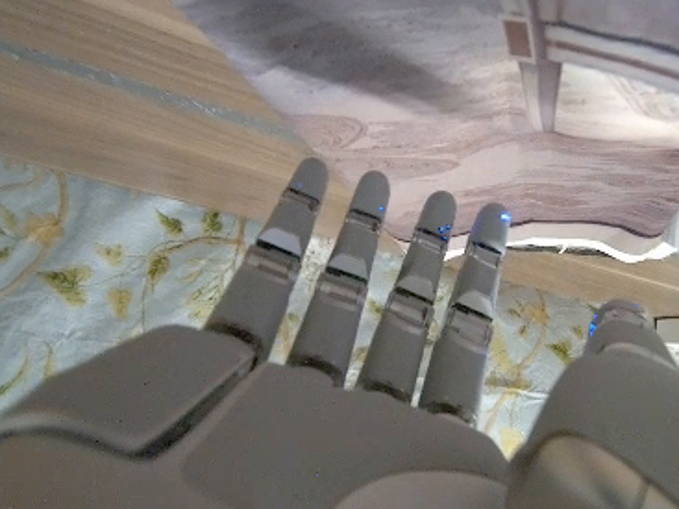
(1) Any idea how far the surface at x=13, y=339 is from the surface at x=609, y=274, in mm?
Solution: Approx. 742 mm.
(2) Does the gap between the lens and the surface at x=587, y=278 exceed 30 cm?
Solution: Yes.
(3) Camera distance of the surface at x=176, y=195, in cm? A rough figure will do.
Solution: Approx. 57 cm.
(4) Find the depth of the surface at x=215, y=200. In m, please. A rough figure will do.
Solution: Approx. 0.55 m.
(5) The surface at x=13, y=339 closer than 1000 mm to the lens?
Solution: Yes.
